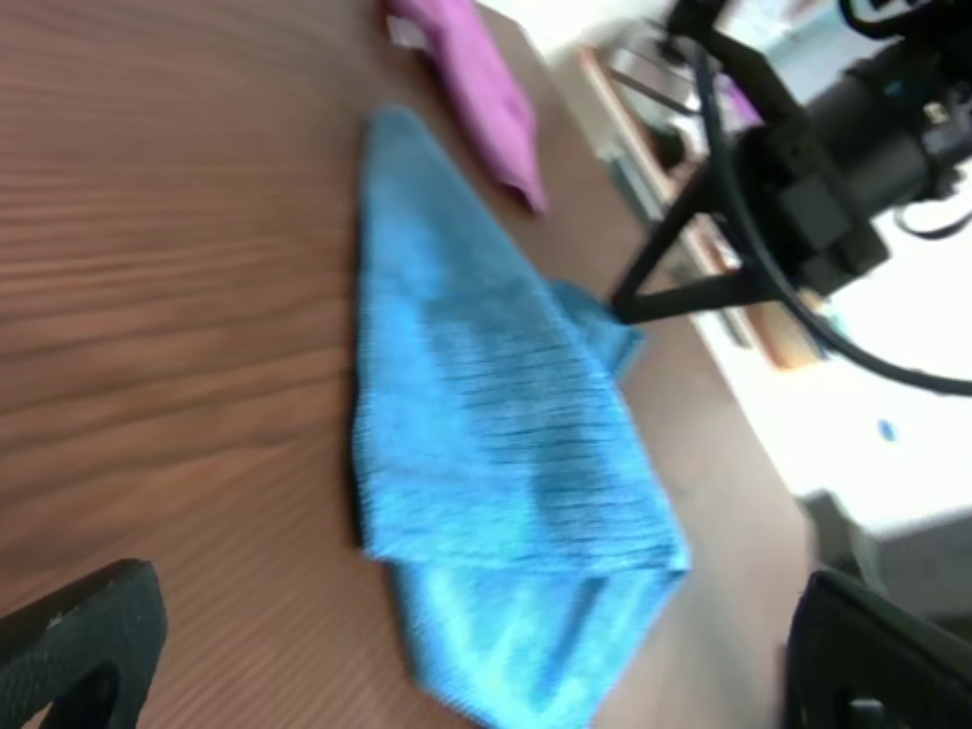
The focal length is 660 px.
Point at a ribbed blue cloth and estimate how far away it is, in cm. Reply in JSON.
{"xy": [519, 519], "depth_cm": 29.5}
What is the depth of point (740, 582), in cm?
58.0
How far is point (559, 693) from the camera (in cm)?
29.7
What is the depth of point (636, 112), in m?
1.303
